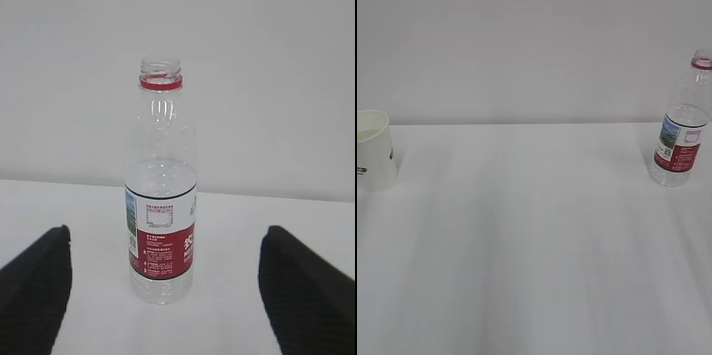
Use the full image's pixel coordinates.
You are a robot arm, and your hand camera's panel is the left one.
Estimate the camera's range to the bottle at <161, 192>.
Answer:
28.2 centimetres.
Looking at this photo, what's the depth of the surface at <267, 134>?
Answer:
47.2 centimetres.
dist the bottle at <161, 192> to the surface at <1, 125>?
Answer:
33.2 centimetres.
How far from the camera would you say the surface at <254, 247> is?
Answer:
41.6 centimetres.
